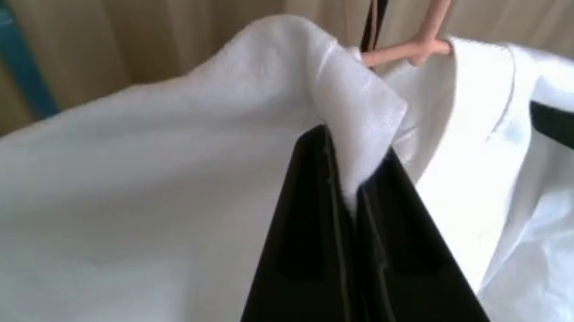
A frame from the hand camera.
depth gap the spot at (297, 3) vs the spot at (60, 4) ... 0.169 m.
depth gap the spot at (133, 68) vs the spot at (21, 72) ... 0.096 m.
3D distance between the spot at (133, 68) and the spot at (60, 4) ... 0.163 m.
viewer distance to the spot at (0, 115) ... 0.675 m.
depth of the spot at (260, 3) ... 0.717 m.
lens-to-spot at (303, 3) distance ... 0.751 m.
